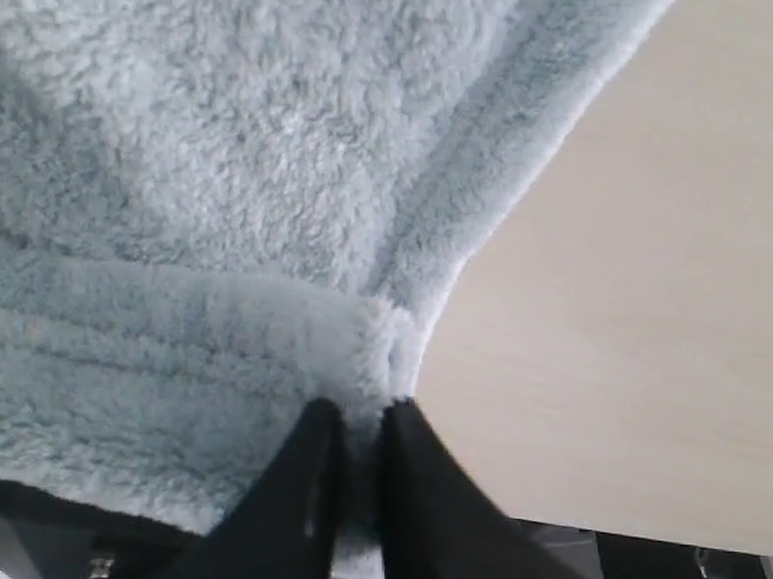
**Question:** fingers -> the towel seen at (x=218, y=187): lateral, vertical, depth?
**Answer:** left by 28 mm; up by 40 mm; forward by 30 mm

